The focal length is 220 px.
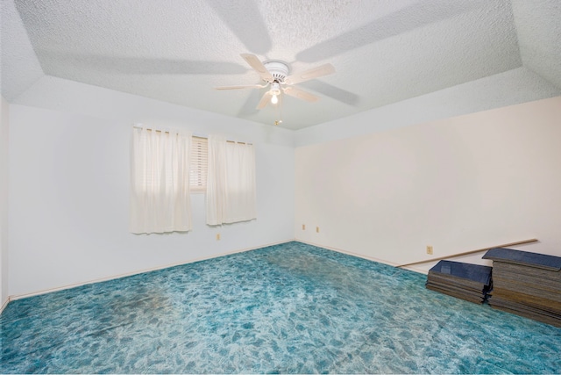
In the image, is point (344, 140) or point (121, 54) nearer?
point (121, 54)

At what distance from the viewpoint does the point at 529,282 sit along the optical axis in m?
2.09

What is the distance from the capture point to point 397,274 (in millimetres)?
3133

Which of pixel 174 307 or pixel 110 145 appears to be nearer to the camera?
pixel 174 307

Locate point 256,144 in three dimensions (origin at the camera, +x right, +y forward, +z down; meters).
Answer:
(-0.49, 4.52, -0.88)

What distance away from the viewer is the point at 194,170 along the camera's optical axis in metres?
3.73

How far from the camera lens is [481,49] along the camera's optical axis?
2.13 metres

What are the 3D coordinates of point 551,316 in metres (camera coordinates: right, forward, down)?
(2.42, 1.98, 1.15)

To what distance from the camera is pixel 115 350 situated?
1.68 meters

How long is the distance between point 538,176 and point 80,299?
5149mm

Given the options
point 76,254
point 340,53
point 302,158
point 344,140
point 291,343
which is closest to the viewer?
point 291,343

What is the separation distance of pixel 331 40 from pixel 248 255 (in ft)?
11.3

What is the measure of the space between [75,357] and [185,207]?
2142 mm

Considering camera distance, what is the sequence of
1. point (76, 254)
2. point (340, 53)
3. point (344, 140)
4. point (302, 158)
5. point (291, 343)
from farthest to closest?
point (302, 158) > point (344, 140) > point (76, 254) > point (340, 53) > point (291, 343)

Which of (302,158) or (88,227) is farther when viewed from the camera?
(302,158)

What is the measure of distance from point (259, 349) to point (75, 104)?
3.45 metres

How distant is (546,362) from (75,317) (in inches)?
151

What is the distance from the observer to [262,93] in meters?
3.09

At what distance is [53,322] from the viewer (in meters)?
2.02

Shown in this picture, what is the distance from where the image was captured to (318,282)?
289 centimetres

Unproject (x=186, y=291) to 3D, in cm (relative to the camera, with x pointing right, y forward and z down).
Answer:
(-113, 265, 124)

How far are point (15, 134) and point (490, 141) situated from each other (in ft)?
17.8

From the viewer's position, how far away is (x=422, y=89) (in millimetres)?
2973
